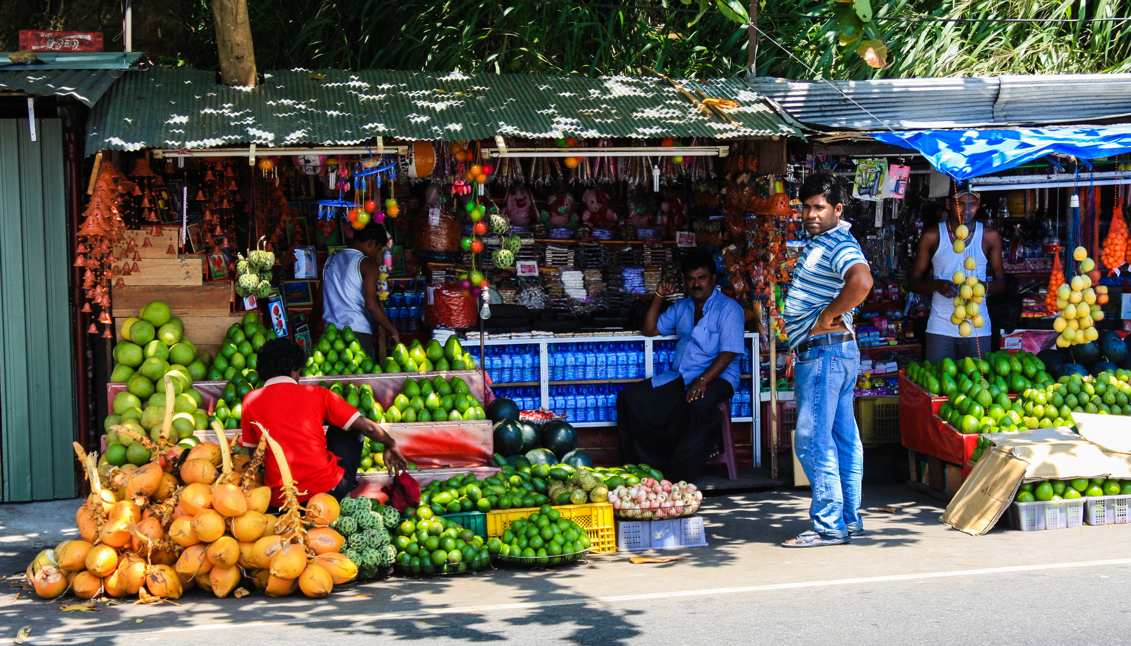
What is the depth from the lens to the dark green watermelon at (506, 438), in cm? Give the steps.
Edges: (505, 418), (505, 457)
Physical span across the line of sight: about 28.1 cm
Span in the image = 457 - 418 = 39 px
Focal length: about 950 px
Distance = focal length * physical span / span in the image = 950 * 28.1 / 39 = 684.5 cm
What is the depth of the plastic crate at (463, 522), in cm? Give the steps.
Edges: (440, 516), (487, 530)
Physical span across the line of sight: about 29.1 cm
Span in the image = sqrt((487 - 440)^2 + (530 - 516)^2) = 49 px
Distance = focal length * physical span / span in the image = 950 * 29.1 / 49 = 564.2 cm
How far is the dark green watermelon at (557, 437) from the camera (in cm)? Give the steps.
Edges: (558, 419), (558, 459)
Physical span across the line of sight: about 30.4 cm
Span in the image = 459 - 419 = 40 px
Distance = focal length * physical span / span in the image = 950 * 30.4 / 40 = 722.0 cm
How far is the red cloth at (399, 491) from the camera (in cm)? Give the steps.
Edges: (392, 479), (419, 504)
Physical span across the line of sight: about 21.6 cm
Span in the image = sqrt((419 - 392)^2 + (504 - 479)^2) = 37 px
Distance = focal length * physical span / span in the image = 950 * 21.6 / 37 = 554.6 cm
